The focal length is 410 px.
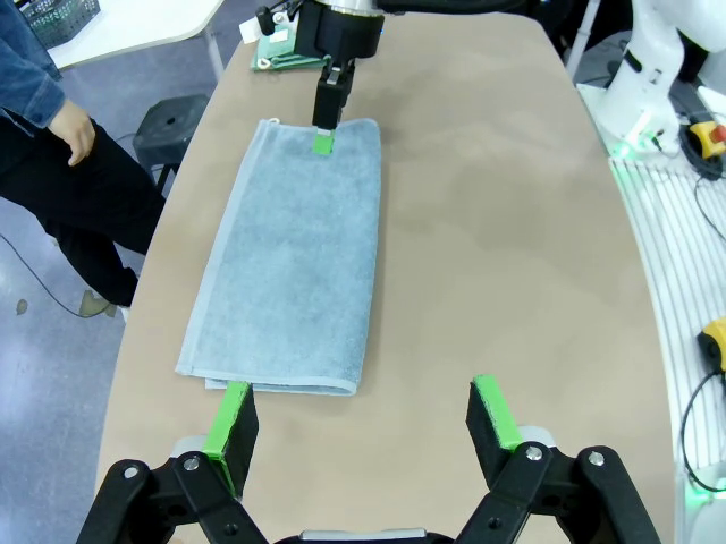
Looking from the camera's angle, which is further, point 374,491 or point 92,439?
point 92,439

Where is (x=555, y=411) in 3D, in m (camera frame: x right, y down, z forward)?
(0.185, 0.127, 0.350)

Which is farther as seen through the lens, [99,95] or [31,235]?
[99,95]

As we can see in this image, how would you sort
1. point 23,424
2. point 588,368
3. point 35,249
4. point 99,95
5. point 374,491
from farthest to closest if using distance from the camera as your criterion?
point 99,95 > point 35,249 > point 23,424 > point 588,368 > point 374,491

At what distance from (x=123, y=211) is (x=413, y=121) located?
2.222 feet

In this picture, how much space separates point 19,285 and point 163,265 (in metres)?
1.691

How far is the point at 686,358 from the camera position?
1.647 ft

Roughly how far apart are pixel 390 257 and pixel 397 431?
17.9cm

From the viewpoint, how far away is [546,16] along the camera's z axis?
186.9 cm

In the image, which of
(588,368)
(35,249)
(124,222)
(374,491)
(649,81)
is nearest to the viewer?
(374,491)

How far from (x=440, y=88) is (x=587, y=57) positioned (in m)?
2.049

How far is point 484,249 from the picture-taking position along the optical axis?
0.435m

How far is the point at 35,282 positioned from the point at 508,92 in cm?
193.8

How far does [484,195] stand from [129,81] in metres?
2.557

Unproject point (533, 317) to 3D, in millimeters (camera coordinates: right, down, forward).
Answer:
(177, 40, 397)

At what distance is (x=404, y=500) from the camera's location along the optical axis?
0.320 meters

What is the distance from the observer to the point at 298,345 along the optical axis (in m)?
0.388

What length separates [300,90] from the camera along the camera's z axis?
575 millimetres

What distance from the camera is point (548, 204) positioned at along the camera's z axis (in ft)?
1.525

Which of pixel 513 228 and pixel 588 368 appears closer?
pixel 588 368

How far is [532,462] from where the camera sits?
0.091m

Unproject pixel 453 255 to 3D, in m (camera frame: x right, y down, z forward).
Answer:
(0.098, -0.025, 0.432)

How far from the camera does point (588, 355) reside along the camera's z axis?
37.5 centimetres
